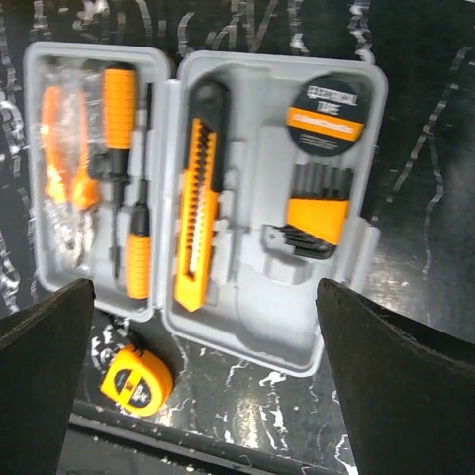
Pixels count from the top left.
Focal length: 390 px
[request] What is the remaining forward travel for the fingers to reach the orange-and-black utility knife near (203, 175)? Measure in centimetres. Round it.
[reply] 12 centimeters.
[request] Work out how far left or right the yellow tape measure near (138, 381) is from the claw. Measure in centimetres. Round it.
[reply] Left by 6 centimeters.
[request] do i go right to grab the screwdriver near (140, 237)?
[reply] No.
